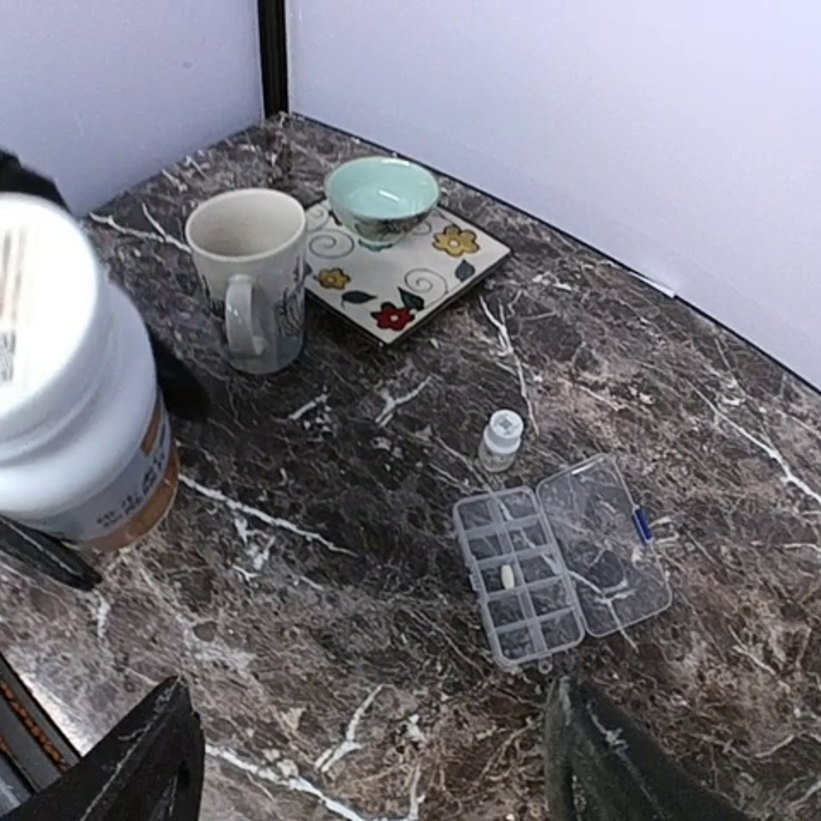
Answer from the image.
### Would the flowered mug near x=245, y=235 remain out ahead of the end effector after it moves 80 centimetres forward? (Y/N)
N

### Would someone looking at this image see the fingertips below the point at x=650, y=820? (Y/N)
N

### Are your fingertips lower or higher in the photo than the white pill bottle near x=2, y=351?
lower

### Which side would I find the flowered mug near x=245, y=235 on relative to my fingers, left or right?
left

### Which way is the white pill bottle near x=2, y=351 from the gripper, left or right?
left

